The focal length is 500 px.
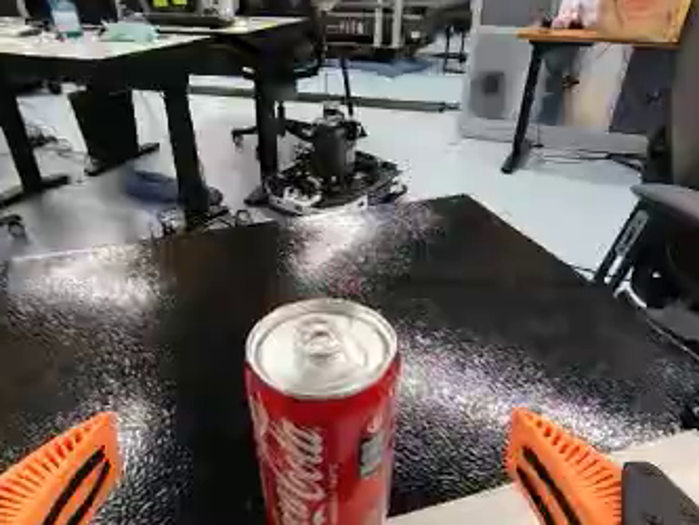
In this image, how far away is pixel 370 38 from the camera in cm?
552.2

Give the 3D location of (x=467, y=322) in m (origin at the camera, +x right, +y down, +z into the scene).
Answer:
(0.084, 0.044, 0.365)

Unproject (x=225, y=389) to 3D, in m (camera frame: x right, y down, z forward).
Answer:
(-0.076, 0.078, 0.295)

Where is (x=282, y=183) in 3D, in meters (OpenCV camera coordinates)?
(-0.334, -0.377, 2.477)

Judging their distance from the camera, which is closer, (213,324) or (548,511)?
(548,511)

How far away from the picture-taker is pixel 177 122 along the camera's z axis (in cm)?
202.5

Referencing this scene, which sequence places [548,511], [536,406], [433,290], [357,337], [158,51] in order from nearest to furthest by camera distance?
1. [548,511]
2. [357,337]
3. [536,406]
4. [433,290]
5. [158,51]

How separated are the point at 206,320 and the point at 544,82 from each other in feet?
10.915

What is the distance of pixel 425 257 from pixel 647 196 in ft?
2.793

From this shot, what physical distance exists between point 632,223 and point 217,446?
1.202m

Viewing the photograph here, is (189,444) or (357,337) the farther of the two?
(189,444)

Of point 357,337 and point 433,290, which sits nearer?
point 357,337

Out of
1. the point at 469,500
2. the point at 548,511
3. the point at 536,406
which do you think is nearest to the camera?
the point at 548,511

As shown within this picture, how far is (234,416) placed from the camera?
275 mm

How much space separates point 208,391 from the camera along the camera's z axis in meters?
0.292

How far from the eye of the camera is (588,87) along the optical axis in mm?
3147

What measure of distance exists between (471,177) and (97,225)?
6.577 ft

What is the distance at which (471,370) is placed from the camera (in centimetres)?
31.9

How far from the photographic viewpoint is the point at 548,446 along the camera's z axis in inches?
6.00

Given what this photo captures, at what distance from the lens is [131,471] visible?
0.787 feet

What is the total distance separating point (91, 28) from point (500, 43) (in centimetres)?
232.9

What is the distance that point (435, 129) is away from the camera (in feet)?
12.546

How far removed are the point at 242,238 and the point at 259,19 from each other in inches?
81.57
